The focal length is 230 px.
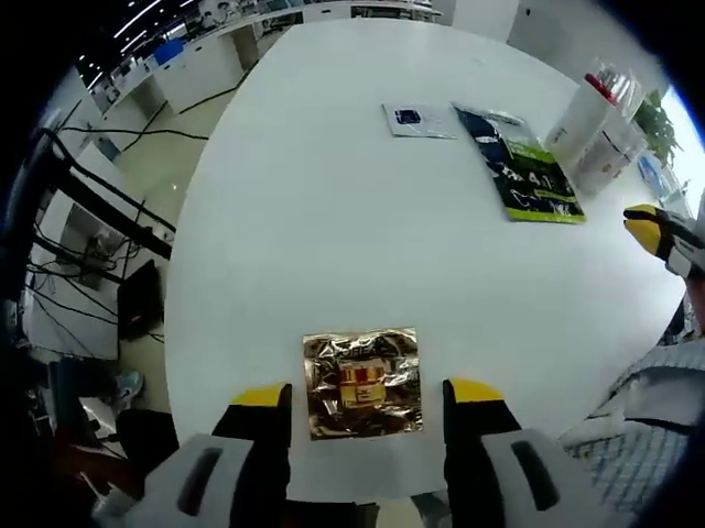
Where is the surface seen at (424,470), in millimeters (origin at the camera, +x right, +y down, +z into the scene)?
(37, 113, 99)

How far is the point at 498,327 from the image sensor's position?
0.124 m

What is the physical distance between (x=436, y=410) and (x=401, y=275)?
3.21 inches

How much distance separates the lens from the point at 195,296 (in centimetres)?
12.9

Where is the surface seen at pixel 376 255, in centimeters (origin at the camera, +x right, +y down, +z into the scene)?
(0.8, -1.3, 13.7)

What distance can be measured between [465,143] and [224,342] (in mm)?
245

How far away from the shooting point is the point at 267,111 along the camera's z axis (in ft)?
0.617

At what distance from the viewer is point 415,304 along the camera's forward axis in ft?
0.422

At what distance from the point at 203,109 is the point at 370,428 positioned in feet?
8.369

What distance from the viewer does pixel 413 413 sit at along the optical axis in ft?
0.363

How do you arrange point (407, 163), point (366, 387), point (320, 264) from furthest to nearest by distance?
point (407, 163)
point (320, 264)
point (366, 387)

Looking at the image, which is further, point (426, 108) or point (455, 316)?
point (426, 108)

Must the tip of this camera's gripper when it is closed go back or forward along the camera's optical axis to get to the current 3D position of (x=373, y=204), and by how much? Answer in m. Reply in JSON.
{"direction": "forward", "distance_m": 0.024}

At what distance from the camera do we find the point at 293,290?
131mm

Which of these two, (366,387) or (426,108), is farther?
(426,108)

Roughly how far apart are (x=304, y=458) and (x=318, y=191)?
171 mm

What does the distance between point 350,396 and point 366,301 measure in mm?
53

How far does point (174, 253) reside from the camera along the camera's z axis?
0.139m

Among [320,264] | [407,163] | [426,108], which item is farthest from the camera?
[426,108]

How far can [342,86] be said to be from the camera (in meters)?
0.201

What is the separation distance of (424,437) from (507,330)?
0.267 ft

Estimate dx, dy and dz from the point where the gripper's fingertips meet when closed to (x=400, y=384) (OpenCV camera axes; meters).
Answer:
(0.023, 0.007, -0.009)

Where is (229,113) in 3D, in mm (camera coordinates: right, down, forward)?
(-161, -199, 194)

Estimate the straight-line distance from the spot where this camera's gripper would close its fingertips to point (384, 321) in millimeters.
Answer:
31

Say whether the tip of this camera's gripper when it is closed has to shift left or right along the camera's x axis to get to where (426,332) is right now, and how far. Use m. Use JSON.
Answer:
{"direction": "right", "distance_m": 0.038}

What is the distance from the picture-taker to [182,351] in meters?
0.118

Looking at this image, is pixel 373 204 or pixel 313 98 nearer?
pixel 373 204
